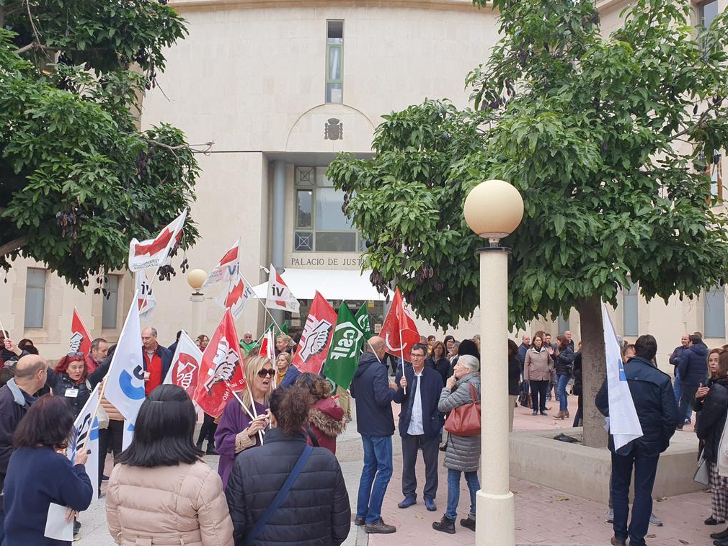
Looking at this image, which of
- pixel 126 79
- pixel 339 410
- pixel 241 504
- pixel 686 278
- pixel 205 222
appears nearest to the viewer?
pixel 241 504

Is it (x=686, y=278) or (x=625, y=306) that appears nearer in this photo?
(x=686, y=278)

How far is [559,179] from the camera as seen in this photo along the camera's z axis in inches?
282

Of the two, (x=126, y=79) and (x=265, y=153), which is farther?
(x=265, y=153)

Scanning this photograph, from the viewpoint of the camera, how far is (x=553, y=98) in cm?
781

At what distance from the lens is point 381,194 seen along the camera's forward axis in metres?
8.11

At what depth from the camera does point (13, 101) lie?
9.18 metres

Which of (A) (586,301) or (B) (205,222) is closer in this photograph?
(A) (586,301)

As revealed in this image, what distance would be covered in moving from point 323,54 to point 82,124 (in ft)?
57.5

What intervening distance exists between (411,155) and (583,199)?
223 centimetres

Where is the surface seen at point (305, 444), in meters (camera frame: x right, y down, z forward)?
(-0.29, 0.86, 3.49)

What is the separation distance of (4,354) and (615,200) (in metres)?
9.58

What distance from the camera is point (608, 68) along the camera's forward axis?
7371mm

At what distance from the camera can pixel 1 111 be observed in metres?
9.25

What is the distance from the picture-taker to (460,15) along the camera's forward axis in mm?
25613

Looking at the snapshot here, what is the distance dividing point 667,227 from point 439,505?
154 inches

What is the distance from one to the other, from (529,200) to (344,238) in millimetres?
19613

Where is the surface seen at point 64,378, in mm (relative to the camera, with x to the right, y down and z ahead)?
(-3340, 1177, 7766)

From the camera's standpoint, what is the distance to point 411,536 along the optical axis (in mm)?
6546

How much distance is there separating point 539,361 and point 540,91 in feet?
26.7

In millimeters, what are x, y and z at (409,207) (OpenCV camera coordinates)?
(507, -723, 7703)

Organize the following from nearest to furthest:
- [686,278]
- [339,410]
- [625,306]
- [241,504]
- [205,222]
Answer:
[241,504] < [339,410] < [686,278] < [625,306] < [205,222]

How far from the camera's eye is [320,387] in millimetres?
4976
